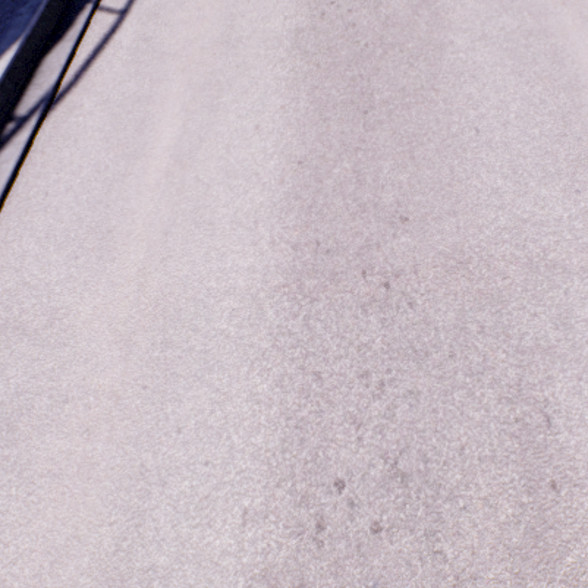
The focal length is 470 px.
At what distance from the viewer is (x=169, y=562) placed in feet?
8.14

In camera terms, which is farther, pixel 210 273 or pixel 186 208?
pixel 186 208

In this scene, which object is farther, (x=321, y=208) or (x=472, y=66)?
(x=472, y=66)

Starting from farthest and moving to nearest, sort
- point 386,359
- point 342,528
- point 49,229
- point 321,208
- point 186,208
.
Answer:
point 49,229
point 186,208
point 321,208
point 386,359
point 342,528

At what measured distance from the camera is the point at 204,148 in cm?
436

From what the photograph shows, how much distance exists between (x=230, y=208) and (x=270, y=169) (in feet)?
1.60

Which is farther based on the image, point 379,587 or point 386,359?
point 386,359

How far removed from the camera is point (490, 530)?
2118mm

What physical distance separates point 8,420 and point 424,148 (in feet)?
11.5

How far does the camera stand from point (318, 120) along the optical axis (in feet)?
13.7

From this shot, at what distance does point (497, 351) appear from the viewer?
260 centimetres

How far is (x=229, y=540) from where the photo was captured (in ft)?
8.05

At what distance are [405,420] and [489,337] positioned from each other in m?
0.71

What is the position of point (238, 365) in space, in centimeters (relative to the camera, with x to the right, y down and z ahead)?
(-34, 46, 303)

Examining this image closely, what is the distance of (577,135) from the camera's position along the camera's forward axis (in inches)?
132

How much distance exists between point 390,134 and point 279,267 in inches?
59.8

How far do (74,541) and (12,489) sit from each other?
0.58 m

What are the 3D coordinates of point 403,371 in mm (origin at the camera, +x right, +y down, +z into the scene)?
(659, 464, 2694)

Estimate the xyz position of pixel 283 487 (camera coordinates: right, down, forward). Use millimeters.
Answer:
(-46, 1056, 2522)

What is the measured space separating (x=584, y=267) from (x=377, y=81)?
256 cm

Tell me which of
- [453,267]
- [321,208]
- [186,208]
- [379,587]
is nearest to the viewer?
[379,587]

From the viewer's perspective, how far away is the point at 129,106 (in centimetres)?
503

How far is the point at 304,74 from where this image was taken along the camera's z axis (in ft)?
15.2
